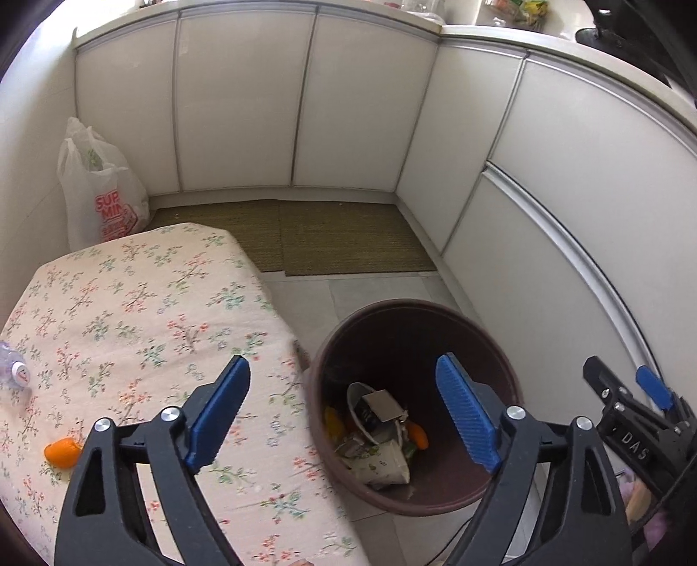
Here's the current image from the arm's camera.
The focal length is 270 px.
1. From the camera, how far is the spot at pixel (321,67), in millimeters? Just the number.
593
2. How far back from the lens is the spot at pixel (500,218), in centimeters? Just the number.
51.9
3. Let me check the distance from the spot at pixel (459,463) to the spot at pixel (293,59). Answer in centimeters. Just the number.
99.3
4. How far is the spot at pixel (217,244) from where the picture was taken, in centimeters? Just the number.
39.2
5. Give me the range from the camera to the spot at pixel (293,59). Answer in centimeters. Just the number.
55.4
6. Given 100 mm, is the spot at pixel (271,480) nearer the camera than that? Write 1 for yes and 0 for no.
0
